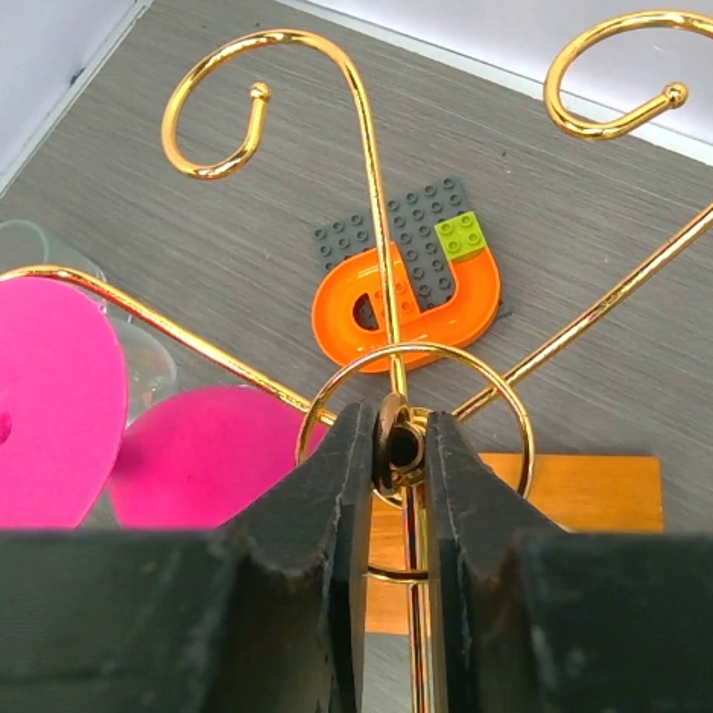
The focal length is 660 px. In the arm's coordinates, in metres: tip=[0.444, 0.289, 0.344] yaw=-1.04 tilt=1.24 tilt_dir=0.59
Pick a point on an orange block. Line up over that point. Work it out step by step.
Orange block: at (596, 491)
Spot straight below the gripper: (400, 424)
Gap right in the picture ≈ 0.069 m
Gap up in the picture ≈ 0.026 m, ignoring height (the point only appears below the landing spot because of the viewpoint)
Picture right, in the arm's axes = (cos(yaw), sin(yaw)) = (cos(-1.04), sin(-1.04)) = (0.506, -0.862)
Picture up, in the arm's axes = (-sin(yaw), cos(yaw)) = (0.862, 0.506)
Move = gap right × picture right + gap up × picture up = 0.069 × (0.506, -0.862) + 0.026 × (0.862, 0.506) = (0.057, -0.046) m
Goal = tip + move = (0.444, 0.289) + (0.057, -0.046) = (0.501, 0.243) m
Distance to move = √(0.057² + (-0.046)²) = 0.073 m
Lined up to begin with (within 0.02 m)? 0.073 ≥ 0.02, so no
